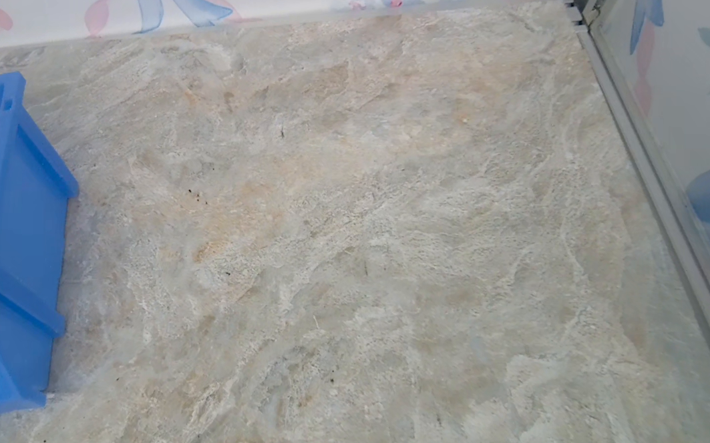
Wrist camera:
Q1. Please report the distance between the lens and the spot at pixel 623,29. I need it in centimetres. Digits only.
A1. 56.9

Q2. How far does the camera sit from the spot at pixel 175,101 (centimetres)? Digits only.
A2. 47.2

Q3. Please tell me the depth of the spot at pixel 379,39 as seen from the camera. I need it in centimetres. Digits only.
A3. 52.5

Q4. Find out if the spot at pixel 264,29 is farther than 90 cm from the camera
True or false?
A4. false

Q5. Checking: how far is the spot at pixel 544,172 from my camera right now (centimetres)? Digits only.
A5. 44.1

